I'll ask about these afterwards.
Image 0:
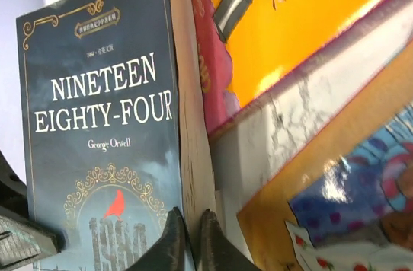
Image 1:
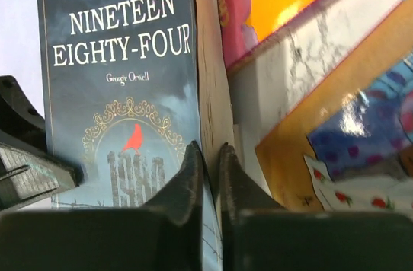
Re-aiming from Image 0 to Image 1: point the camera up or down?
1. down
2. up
1. down
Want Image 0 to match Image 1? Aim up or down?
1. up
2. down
2. down
